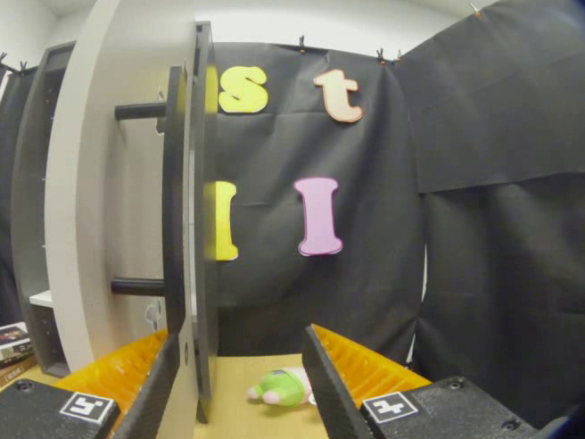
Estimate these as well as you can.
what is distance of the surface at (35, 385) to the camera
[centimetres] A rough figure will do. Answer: around 5 cm
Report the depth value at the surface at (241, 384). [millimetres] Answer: around 699 mm
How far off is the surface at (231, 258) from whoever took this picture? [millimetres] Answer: around 942 mm
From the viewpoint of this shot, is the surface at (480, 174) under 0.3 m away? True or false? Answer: false
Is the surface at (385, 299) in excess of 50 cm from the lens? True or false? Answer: true
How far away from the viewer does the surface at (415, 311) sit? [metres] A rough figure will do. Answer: around 1.03 m
